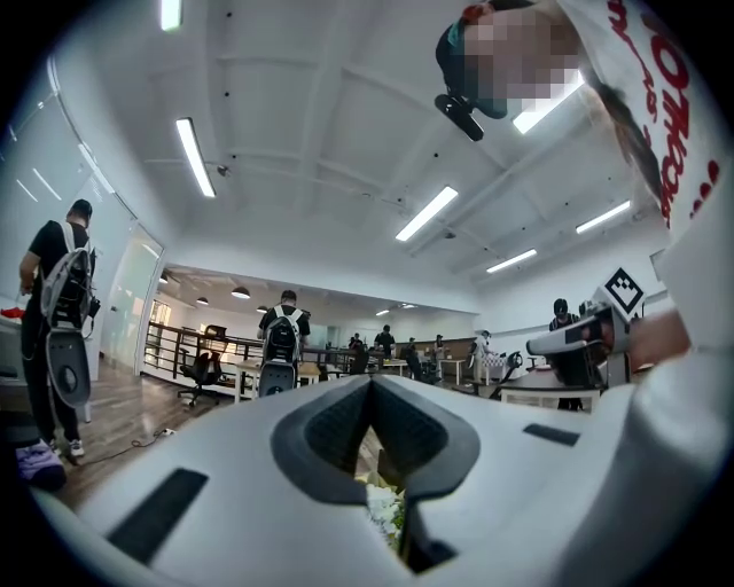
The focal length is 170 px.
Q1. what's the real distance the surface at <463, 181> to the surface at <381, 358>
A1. 3.56 m

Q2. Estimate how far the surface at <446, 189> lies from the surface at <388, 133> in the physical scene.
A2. 1.22 m

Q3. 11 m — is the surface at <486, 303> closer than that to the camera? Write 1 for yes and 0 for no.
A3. 1

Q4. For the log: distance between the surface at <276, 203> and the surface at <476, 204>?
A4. 3.85 m

